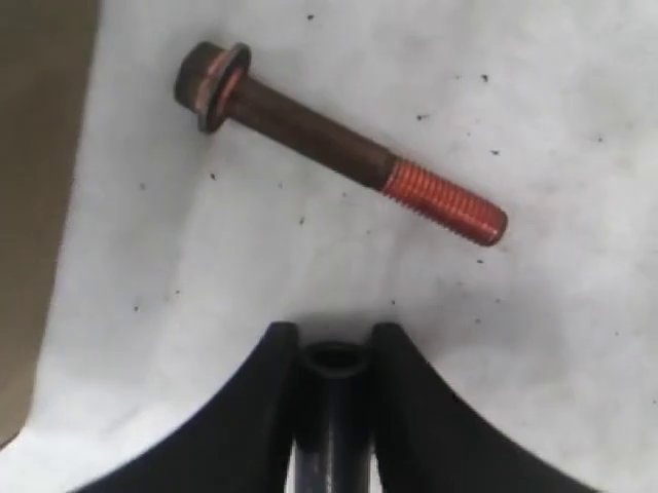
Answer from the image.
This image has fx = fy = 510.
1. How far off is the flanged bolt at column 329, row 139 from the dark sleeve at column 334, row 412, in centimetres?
about 5.5cm
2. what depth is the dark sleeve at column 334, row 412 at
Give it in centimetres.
about 10.2cm
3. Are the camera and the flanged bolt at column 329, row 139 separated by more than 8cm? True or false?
true
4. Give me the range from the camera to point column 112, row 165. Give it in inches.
about 4.8in
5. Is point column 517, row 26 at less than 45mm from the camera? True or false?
false
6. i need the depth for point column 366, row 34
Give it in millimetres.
about 109mm
